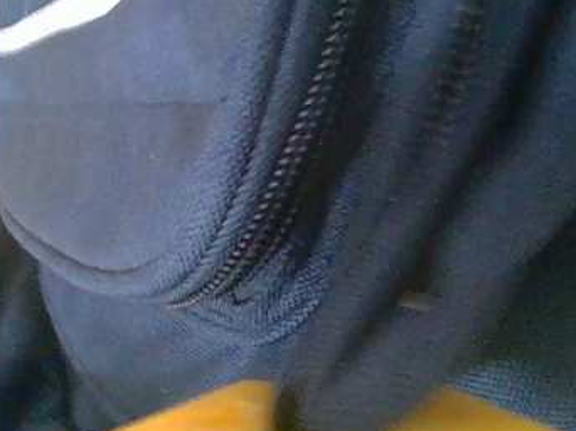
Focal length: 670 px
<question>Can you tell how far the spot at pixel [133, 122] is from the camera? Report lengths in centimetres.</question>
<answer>Approximately 12.5 centimetres.</answer>
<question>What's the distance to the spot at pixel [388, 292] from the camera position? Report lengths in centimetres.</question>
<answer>Approximately 7.6 centimetres.</answer>
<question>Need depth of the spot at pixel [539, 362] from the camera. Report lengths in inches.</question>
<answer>Approximately 3.7 inches.</answer>
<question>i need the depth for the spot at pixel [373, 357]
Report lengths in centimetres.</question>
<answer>Approximately 7.7 centimetres.</answer>
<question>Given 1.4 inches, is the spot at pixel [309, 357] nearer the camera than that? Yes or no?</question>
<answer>No.</answer>
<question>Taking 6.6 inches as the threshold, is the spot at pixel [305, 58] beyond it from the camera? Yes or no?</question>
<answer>No.</answer>
